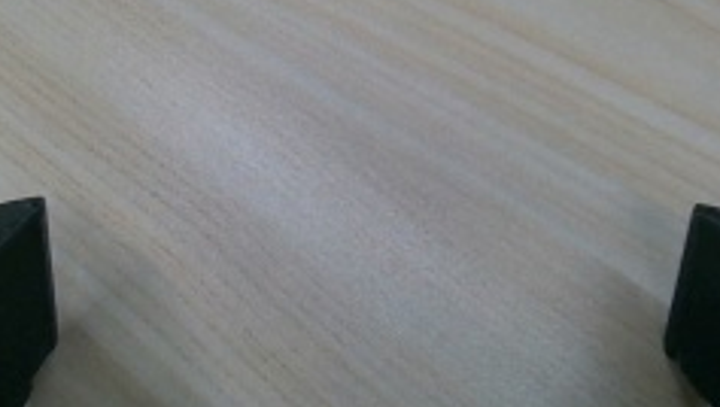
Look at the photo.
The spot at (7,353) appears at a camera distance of 70mm.
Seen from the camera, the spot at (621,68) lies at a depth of 126mm.
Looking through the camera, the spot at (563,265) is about 109mm away.
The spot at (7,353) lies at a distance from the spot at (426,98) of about 80mm.
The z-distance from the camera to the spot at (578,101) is 123mm.
